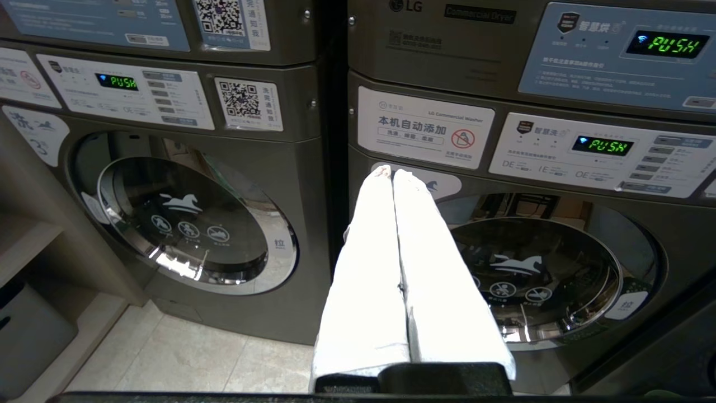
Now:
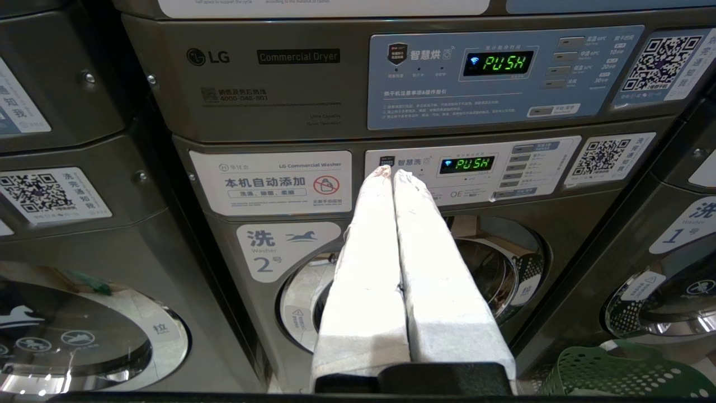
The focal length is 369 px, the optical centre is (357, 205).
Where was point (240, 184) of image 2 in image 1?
[390, 123]
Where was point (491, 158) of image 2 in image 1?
[629, 143]
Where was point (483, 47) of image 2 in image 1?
[655, 26]
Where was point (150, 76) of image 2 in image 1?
[351, 17]
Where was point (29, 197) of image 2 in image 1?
[234, 102]
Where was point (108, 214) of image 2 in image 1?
[280, 128]
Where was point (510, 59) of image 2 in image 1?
[680, 42]
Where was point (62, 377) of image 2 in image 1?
[196, 267]
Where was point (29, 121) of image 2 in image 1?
[259, 40]
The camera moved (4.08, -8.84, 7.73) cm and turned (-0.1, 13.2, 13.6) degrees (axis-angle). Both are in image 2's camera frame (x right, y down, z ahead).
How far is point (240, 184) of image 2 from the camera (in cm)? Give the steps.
Match in image 1: (390, 123)
Lens distortion: small
With the camera's turn undone = (390, 123) rotated by (0.1, -13.2, -13.6) degrees = (285, 126)
Disparity in y = 126 - 184 = -58 px
Pixels from centre = 126 - 205 = -79 px
Depth = (focal length * move down - pixels from centre * move ahead) / disparity = (369 * (-8.84) - (-79) * 7.73) / (-58) = (-3261.96 - (-610.67)) / (-58) = -2651.29 / (-58) = 45.7 cm
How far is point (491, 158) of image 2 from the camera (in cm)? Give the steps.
Match in image 1: (629, 143)
Lens distortion: small
With the camera's turn undone = (629, 143) rotated by (0.1, -13.2, -13.6) degrees = (497, 104)
Disparity in y = 104 - 158 = -54 px
Pixels from centre = 104 - 205 = -101 px
Depth = (focal length * move down - pixels from centre * move ahead) / disparity = (369 * (-8.84) - (-101) * 7.73) / (-54) = (-3261.96 - (-780.73)) / (-54) = -2481.23 / (-54) = 45.9 cm
